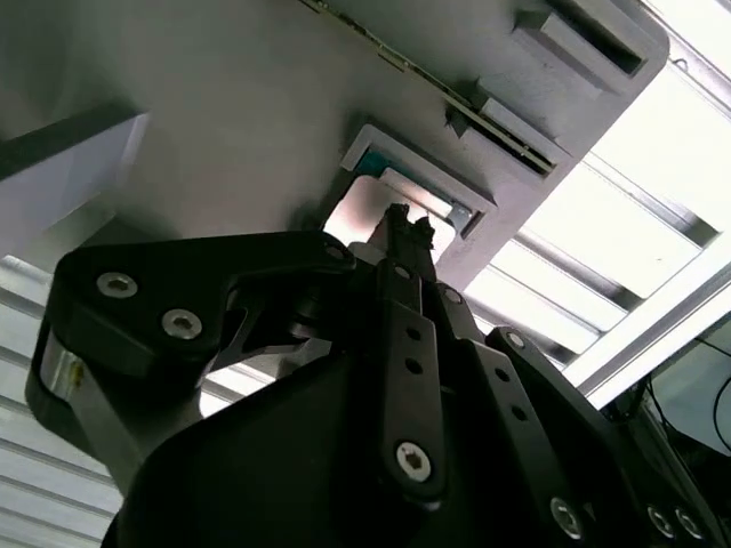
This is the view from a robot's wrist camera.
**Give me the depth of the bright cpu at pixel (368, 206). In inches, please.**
6.4

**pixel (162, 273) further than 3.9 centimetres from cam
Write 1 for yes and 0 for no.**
1

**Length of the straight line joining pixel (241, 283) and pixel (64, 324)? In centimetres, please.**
3.2

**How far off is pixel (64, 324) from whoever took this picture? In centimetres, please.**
7.1

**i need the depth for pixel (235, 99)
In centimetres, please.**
15.9

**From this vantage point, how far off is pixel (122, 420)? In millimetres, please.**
66

